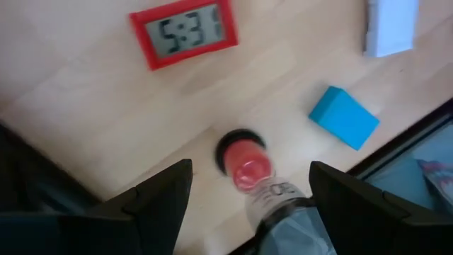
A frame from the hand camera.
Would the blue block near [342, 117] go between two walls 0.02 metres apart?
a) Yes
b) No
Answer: b
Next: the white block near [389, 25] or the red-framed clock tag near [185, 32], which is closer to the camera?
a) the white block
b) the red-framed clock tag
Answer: b
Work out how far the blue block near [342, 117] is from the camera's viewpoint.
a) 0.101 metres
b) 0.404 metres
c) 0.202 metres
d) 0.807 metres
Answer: c
